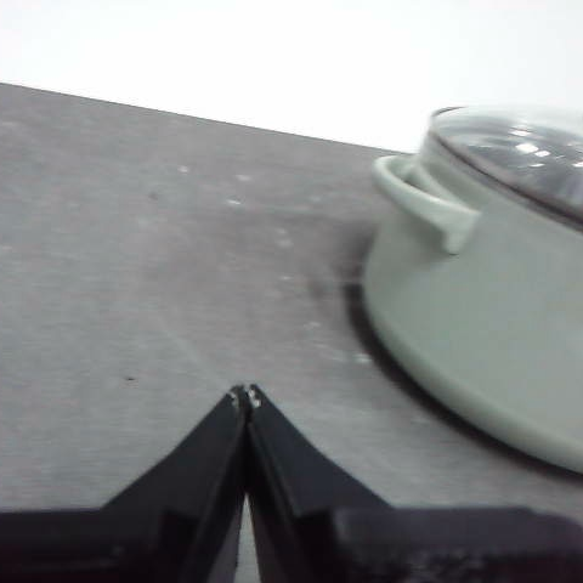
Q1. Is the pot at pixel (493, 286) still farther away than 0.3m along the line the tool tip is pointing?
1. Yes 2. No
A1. 2

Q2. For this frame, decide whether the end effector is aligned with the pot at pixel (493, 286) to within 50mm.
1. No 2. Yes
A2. 1

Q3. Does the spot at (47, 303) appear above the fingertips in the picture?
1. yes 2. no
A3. 1

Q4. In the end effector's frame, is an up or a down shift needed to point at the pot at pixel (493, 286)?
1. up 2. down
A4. 2

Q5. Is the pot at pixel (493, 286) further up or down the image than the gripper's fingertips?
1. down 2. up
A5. 2

